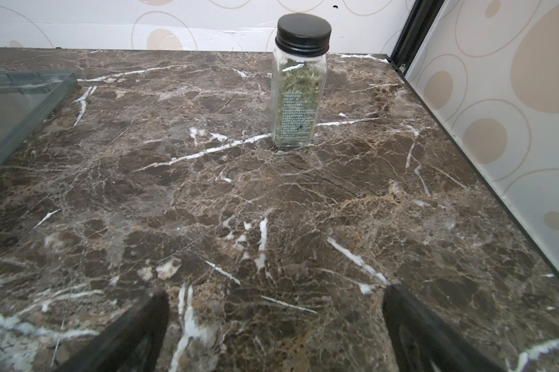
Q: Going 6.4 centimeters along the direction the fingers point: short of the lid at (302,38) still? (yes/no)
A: Yes.
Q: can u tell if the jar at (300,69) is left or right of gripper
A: right
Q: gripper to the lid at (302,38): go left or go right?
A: right
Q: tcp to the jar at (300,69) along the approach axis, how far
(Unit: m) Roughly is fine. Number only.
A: 0.13
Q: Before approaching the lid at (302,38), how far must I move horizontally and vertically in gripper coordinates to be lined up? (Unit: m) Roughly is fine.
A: right: 0.02; up: 0.09
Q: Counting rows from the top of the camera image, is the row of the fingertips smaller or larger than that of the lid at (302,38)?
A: Larger.
